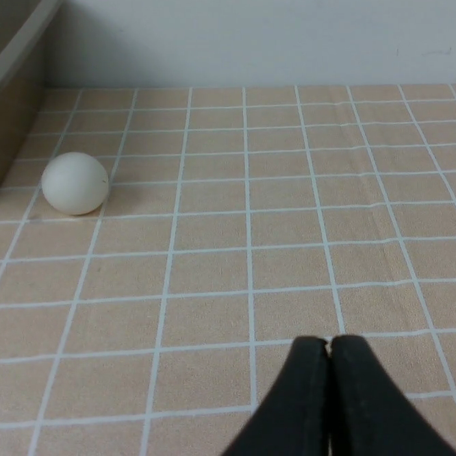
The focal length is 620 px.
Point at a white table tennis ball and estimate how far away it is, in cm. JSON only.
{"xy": [74, 184], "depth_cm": 39.2}
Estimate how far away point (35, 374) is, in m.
0.308
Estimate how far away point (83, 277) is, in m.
0.365
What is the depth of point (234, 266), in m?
0.372
